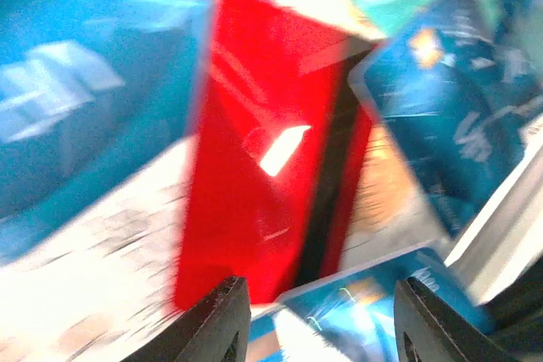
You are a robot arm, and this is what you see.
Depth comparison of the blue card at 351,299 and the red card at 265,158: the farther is the blue card.
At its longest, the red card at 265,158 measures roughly 8 cm.
